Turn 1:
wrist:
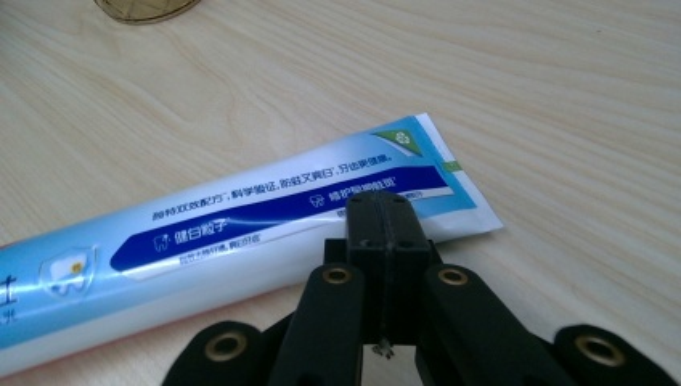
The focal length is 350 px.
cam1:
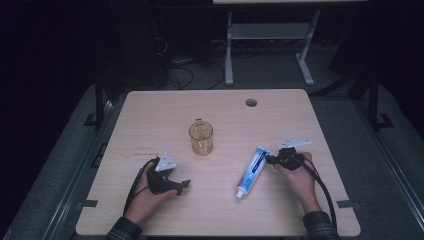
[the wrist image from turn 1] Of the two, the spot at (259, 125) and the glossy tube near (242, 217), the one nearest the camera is the glossy tube near (242, 217).
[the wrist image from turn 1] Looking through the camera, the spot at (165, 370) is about 4.5 in away.
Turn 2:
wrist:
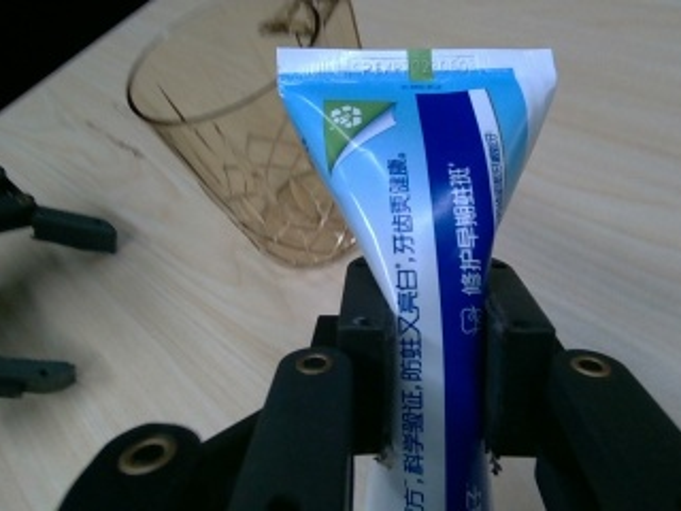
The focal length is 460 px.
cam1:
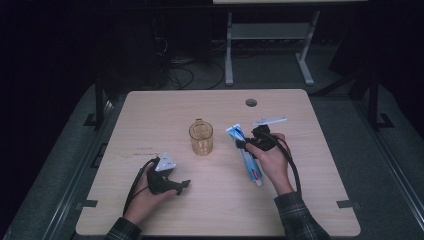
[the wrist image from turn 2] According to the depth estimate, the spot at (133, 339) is 9.8 in from the camera.
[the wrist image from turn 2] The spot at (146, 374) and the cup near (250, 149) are 5.2 in apart.
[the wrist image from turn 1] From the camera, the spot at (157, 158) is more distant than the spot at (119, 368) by 1.6 in.
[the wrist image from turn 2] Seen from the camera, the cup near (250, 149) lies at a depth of 6.6 in.
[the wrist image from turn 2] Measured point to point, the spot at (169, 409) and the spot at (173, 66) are 5.9 in apart.
